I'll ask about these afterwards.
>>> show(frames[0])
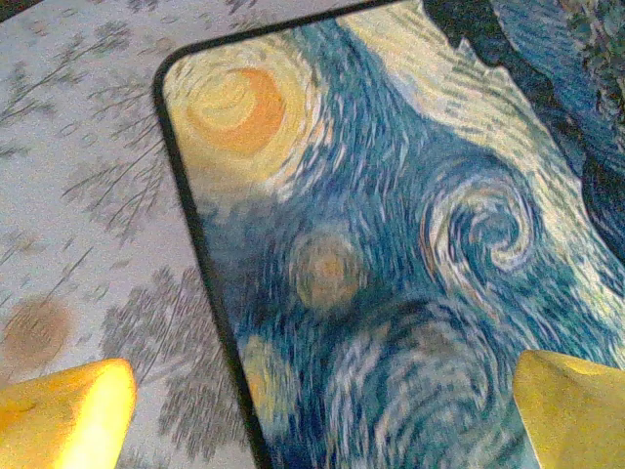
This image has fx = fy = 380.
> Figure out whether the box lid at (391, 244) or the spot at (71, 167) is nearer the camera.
That would be the box lid at (391, 244).
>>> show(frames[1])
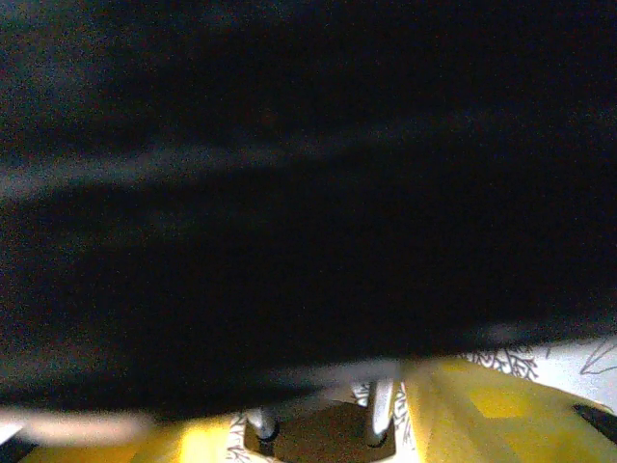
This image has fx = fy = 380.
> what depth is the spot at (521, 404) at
The camera is 68 millimetres from the spot at (521, 404).
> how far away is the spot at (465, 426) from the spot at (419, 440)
I get 28 millimetres.
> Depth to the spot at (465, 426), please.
Roughly 59 millimetres.
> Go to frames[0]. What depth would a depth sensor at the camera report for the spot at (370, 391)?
Its depth is about 95 millimetres.
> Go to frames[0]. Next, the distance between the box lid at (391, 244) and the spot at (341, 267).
Just about 15 millimetres.
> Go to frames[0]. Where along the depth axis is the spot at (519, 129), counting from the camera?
Its depth is about 110 millimetres.
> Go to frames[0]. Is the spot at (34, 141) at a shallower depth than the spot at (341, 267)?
No
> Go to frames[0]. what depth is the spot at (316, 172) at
Around 104 millimetres.
